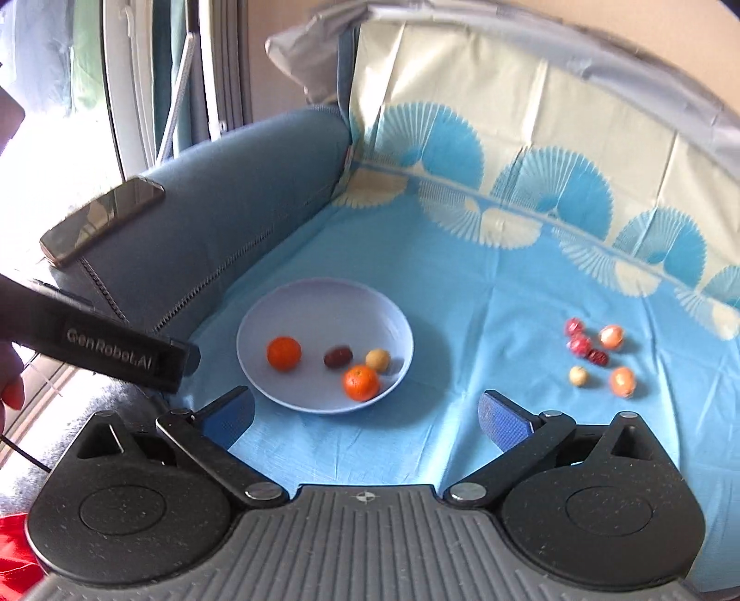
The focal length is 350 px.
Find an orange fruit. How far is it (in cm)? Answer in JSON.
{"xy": [360, 380], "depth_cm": 33.9}
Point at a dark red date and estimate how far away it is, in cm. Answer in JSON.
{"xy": [337, 358], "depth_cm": 36.9}
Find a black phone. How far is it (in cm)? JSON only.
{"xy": [93, 220], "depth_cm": 28.7}
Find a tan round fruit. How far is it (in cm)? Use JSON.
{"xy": [379, 359], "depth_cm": 37.3}
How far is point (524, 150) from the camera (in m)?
0.602
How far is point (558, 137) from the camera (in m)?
0.560
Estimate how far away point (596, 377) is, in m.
0.388
